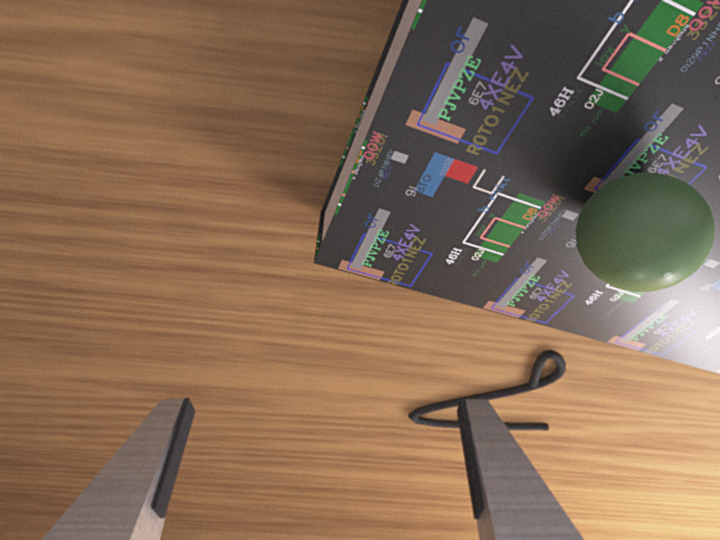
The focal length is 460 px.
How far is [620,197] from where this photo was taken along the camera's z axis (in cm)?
14.5

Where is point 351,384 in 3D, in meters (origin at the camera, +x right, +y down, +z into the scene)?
(-0.006, 0.081, 0.327)

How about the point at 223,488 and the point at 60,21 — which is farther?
the point at 223,488

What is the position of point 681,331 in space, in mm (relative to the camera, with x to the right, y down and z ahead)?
(155, 30, 224)

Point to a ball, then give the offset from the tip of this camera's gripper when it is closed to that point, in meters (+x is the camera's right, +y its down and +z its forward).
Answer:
(645,232), offset (0.094, -0.045, 0.023)

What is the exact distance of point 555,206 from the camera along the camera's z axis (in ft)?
0.570

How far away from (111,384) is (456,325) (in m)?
0.247

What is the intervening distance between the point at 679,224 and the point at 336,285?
0.533 ft

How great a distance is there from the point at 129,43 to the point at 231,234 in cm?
9.3

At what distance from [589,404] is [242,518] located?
1.314ft

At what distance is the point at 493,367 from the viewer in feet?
1.016

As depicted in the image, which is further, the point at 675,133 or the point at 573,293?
the point at 573,293

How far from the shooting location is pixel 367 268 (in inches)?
7.80

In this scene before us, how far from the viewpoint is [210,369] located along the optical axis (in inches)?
12.49

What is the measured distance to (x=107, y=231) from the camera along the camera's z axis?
232mm

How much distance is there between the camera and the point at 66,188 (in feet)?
0.704

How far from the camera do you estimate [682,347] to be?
0.233 metres

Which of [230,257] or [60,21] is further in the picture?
[230,257]

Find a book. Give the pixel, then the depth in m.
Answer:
(529, 157), 0.160 m
